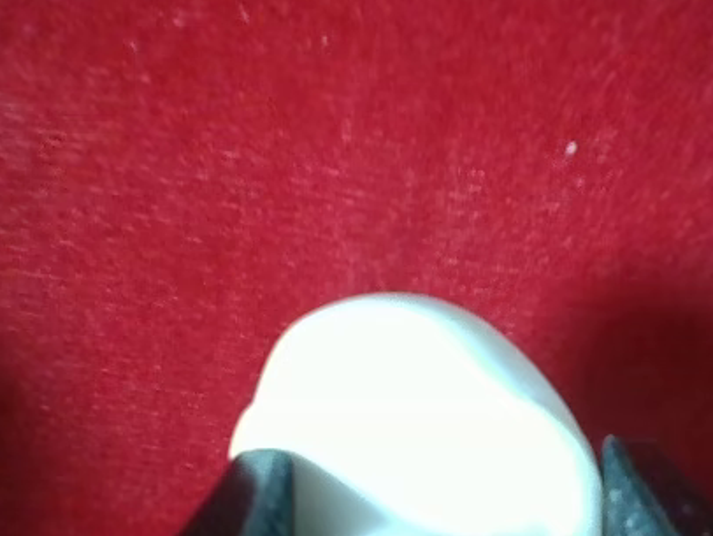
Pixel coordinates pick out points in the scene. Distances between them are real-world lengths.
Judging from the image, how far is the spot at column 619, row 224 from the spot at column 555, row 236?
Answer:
11 millimetres
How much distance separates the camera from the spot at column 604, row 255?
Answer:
186 millimetres
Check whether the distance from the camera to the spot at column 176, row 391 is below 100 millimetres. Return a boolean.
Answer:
false
